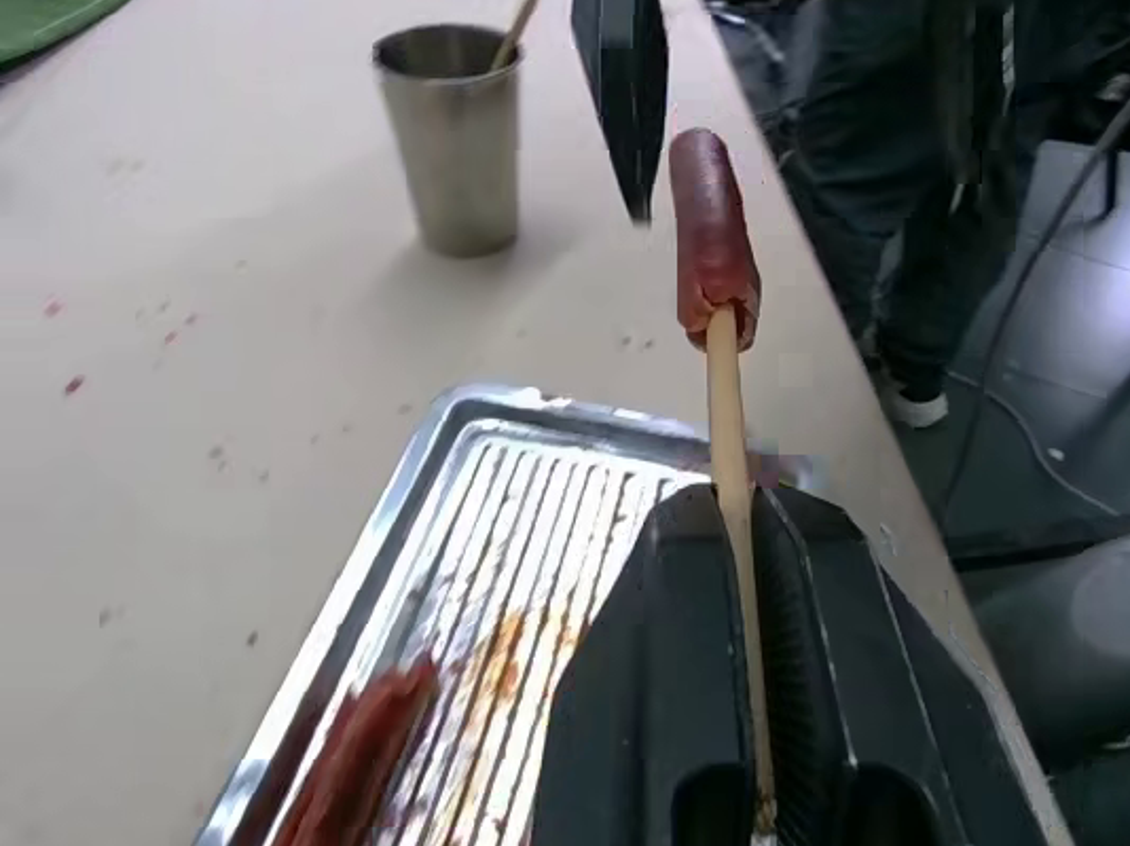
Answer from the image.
Advising a photographer using on-camera flash on two matching objects: which risks being overexposed, the glossy red-brown sausage or the grey metal cup?
(A) the grey metal cup (B) the glossy red-brown sausage

B

In the camera image, which one lacks the other on its right side: the glossy red-brown sausage or the grey metal cup?
(A) the grey metal cup (B) the glossy red-brown sausage

B

Under the rule 'ignore the glossy red-brown sausage unless it is the farther of it and the grey metal cup from the lens', is the glossy red-brown sausage ignored?
(A) no (B) yes

B

If columns are counted from the image's left edge, is the grey metal cup's column number minus the glossy red-brown sausage's positive or negative?
(A) positive (B) negative

B

